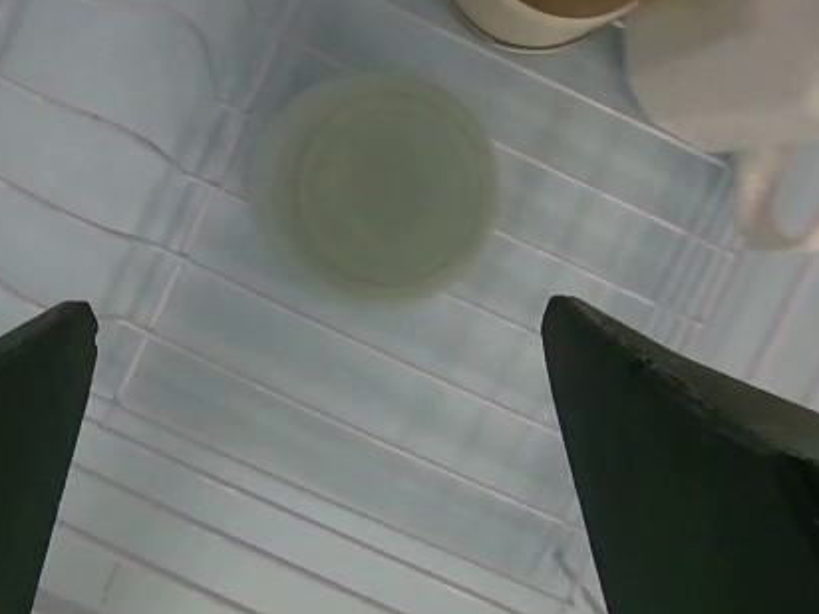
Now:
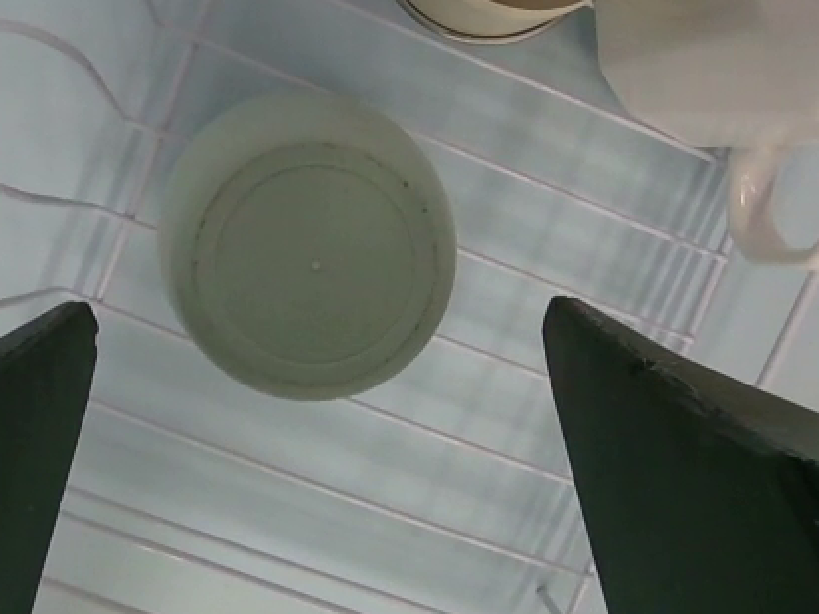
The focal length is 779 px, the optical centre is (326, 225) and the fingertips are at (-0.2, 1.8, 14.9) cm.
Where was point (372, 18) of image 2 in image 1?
[432, 28]
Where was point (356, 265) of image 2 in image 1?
[421, 189]
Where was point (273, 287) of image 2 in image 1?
[356, 203]
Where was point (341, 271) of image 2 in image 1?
[409, 193]
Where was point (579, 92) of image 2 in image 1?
[608, 101]
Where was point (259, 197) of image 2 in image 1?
[349, 131]
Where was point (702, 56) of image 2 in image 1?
[710, 62]
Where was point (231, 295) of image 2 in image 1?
[322, 212]
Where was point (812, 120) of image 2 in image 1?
[800, 113]
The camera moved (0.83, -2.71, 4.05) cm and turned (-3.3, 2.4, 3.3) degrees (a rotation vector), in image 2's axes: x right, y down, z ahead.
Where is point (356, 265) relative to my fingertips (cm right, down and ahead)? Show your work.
Same point in image 1: (421, 189)
Lens distortion: small
Corrected for the turn = (421, 189) rotated by (3.3, -2.4, -3.3) degrees = (385, 140)
Shift in y = 140 - 265 = -125 px
Pixels from centre = 140 - 225 = -85 px
Depth = (focal length · move down - pixels from centre · move ahead) / shift = (779 · (-2.71) - (-85) · 4.05) / (-125) = (-2111.09 - (-344.25)) / (-125) = -1766.84 / (-125) = 14.1 cm
Right of the camera = (x - centre x) · depth / focal length = (356 - 326) · 14.1 / 779 = 0.5 cm
Down from the camera = (y - centre y) · depth / focal length = (265 - 225) · 14.1 / 779 = 0.7 cm
From the fingertips = (right, down, depth) - fingertips = (0.5, 0.7, 14.1) - (-0.2, 1.8, 14.9) = (0.7, -1.1, -0.8) cm
Between the fingers? maybe
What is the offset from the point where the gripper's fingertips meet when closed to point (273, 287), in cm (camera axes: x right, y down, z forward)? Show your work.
Same point in image 1: (356, 203)
Lens distortion: small
Corrected for the turn = (356, 203) rotated by (3.3, -2.4, -3.3) degrees = (321, 157)
Shift in y = 157 - 287 = -130 px
Pixels from centre = 157 - 225 = -68 px
Depth = (focal length · move down - pixels from centre · move ahead) / shift = (779 · (-2.71) - (-68) · 4.05) / (-130) = (-2111.09 - (-275.4)) / (-130) = -1835.69 / (-130) = 14.1 cm
Right of the camera = (x - centre x) · depth / focal length = (273 - 326) · 14.1 / 779 = -1.0 cm
Down from the camera = (y - centre y) · depth / focal length = (287 - 225) · 14.1 / 779 = 1.1 cm
From the fingertips = (right, down, depth) - fingertips = (-1.0, 1.1, 14.1) - (-0.2, 1.8, 14.9) = (-0.8, -0.7, -0.8) cm
Between the fingers? yes
